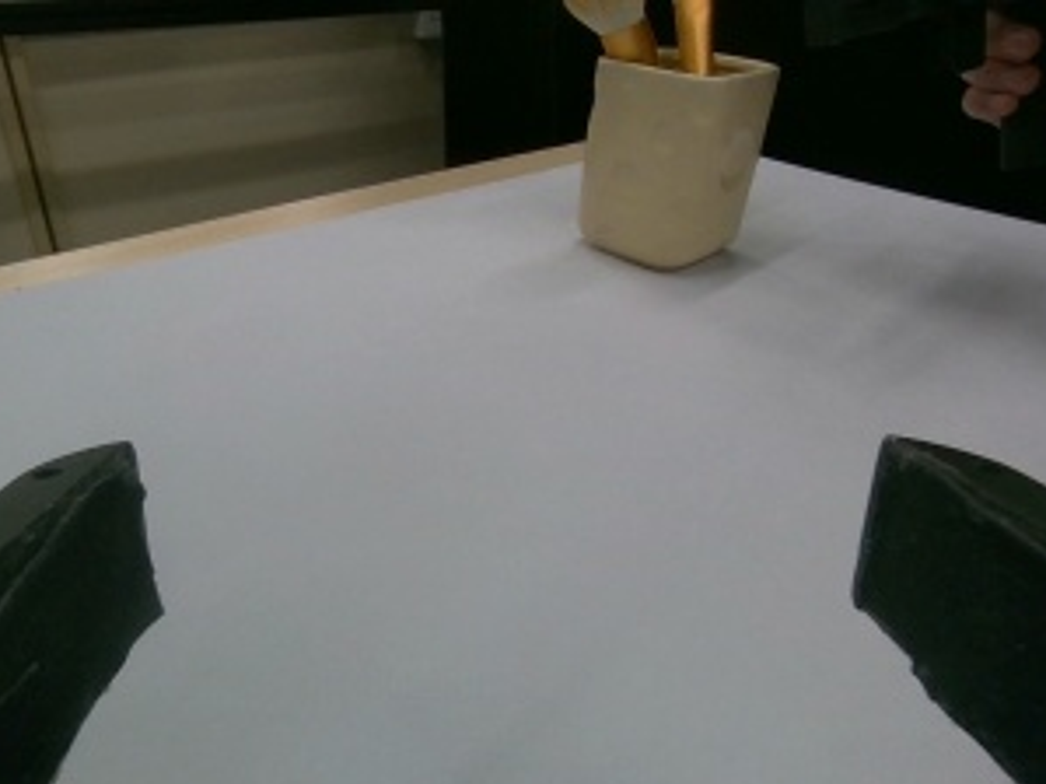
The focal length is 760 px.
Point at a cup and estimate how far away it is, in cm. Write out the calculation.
Position in the image: (676, 155)
Edge pixels: (654, 268), (688, 75)
Size in pixels = sqrt((688 - 654)**2 + (268 - 75)**2) = 196 px
Physical size ~ 10.4 cm
Depth = focal length * physical size / size in pixels = 760 * 10.4 / 196 = 40.3 cm
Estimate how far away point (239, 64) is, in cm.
152.6
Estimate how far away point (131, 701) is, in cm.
19.7
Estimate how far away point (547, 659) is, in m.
0.212
